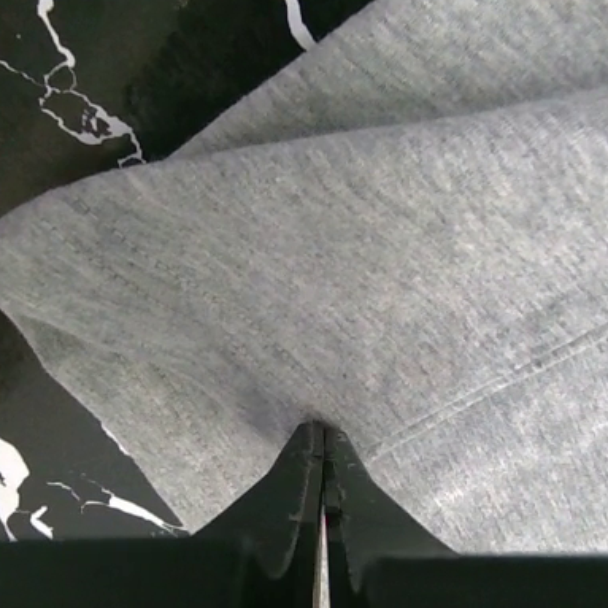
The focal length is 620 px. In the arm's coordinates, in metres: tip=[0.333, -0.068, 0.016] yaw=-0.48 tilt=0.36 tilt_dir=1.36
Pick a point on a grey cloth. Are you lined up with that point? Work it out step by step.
Grey cloth: pixel (513, 237)
Going straight down, the gripper lands at: (326, 445)
Gap right in the picture ≈ 0.035 m
Gap up in the picture ≈ 0.056 m
Picture right, in the arm's axes = (cos(yaw), sin(yaw)) = (cos(-0.48), sin(-0.48)) = (0.887, -0.462)
Picture up, in the arm's axes = (-sin(yaw), cos(yaw)) = (0.462, 0.887)
Move = gap right × picture right + gap up × picture up = 0.035 × (0.887, -0.462) + 0.056 × (0.462, 0.887) = (0.057, 0.034) m
New position = tip + move = (0.333, -0.068) + (0.057, 0.034) = (0.390, -0.034) m
Distance to move = √(0.057² + 0.034²) = 0.066 m
Lined up (within 0.02 m)? 0.066 ≥ 0.02, so no
